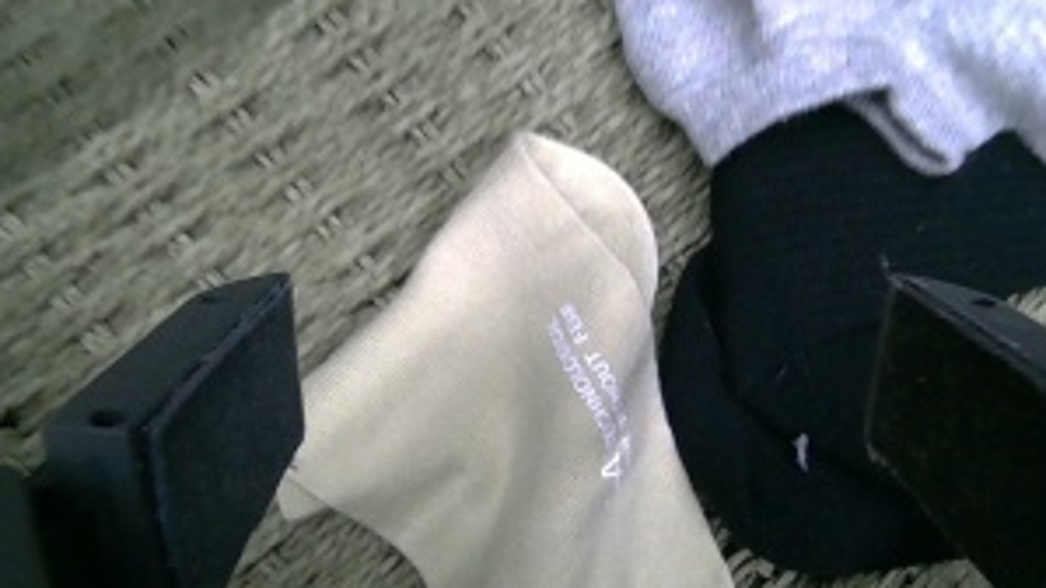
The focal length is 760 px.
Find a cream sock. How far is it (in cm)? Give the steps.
Pixel: (491, 446)
Opposite edges: (286, 512), (664, 424)
Apparent size = √((664 - 286)² + (512 - 424)²) = 388 px
Actual size ≈ 8.0 cm
Distance = focal length · actual size / apparent size = 760 · 8.0 / 388 = 15.7 cm
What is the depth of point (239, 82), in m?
0.161
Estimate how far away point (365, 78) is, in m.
0.164
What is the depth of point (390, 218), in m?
0.165
